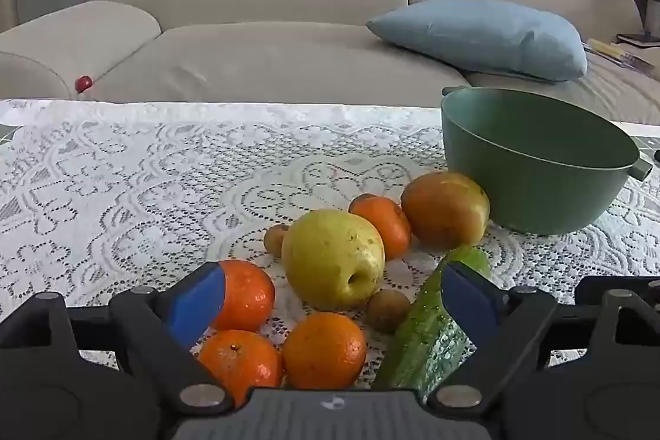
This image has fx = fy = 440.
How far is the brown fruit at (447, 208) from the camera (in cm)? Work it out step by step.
Physical span ~ 6.1 cm
Endpoints: (407, 218), (488, 200)
Span in the image = sqrt((488 - 407)**2 + (218 - 200)**2) = 83 px
Distance = focal length * physical span / span in the image = 440 * 6.1 / 83 = 32.3 cm
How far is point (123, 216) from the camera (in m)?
0.342
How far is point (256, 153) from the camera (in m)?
0.468
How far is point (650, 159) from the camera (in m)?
0.522
